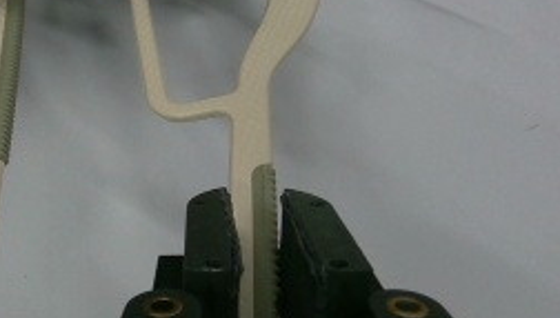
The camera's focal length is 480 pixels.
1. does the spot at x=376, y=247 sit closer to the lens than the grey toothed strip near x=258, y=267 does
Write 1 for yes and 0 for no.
0
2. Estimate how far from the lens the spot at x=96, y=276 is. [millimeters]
About 169 millimeters
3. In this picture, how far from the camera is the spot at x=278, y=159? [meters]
About 0.200 meters
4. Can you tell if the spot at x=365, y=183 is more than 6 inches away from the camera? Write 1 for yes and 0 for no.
1
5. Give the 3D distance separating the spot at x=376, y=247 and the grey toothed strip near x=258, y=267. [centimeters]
About 10.1 centimeters
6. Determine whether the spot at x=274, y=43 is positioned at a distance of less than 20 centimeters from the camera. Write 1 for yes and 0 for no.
1
